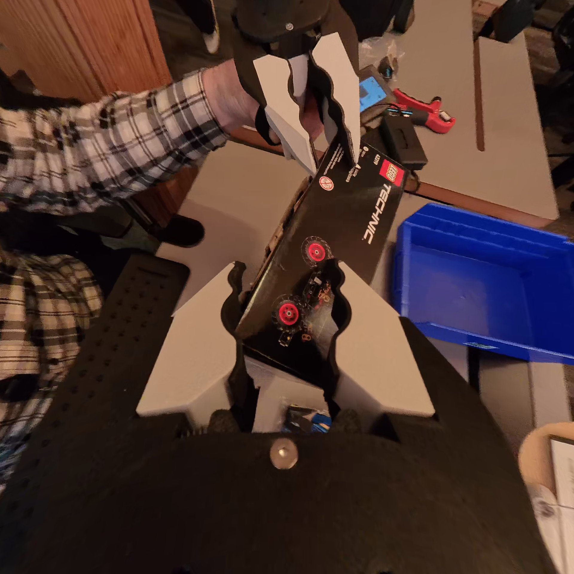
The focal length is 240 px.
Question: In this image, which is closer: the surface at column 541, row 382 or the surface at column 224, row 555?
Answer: The surface at column 224, row 555

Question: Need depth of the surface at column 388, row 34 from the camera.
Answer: About 70.7 centimetres

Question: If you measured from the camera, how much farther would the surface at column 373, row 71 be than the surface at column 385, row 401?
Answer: About 50.5 centimetres

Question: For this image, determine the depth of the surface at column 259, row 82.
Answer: About 18.4 centimetres

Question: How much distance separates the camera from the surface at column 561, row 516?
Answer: About 19.9 centimetres

